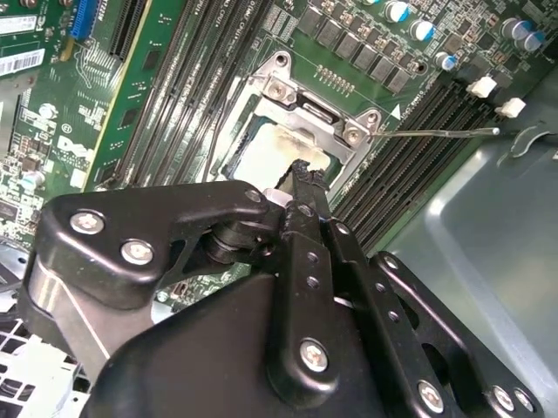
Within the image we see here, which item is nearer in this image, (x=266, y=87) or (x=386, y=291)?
(x=386, y=291)

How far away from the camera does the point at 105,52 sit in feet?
0.540

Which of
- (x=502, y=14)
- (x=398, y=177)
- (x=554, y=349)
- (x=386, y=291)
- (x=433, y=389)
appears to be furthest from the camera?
(x=398, y=177)

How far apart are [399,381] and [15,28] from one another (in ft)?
0.506

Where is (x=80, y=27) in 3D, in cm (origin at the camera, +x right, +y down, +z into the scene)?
(-8.6, -7.9, 15.0)

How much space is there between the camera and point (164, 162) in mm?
193

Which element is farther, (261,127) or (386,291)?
(261,127)

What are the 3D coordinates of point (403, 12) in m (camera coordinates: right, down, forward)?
(0.055, -0.085, 0.148)

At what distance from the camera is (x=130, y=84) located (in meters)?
0.147

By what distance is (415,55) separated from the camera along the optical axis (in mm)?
166

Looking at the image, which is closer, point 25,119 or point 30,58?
point 30,58

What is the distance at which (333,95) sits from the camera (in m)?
0.176

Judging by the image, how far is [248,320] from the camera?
72 mm

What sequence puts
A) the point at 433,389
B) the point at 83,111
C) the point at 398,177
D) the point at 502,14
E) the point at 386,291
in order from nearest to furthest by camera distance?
the point at 433,389 → the point at 386,291 → the point at 502,14 → the point at 83,111 → the point at 398,177

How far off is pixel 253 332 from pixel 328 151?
0.131 meters

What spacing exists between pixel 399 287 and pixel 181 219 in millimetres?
70

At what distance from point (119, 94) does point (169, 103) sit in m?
0.034

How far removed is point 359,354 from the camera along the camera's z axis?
0.077m

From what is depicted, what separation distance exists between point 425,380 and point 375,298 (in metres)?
0.023

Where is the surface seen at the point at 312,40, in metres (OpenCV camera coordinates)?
(0.017, -0.079, 0.163)

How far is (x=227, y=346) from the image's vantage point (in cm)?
6.4

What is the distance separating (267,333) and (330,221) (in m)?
0.067

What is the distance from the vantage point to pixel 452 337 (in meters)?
0.095
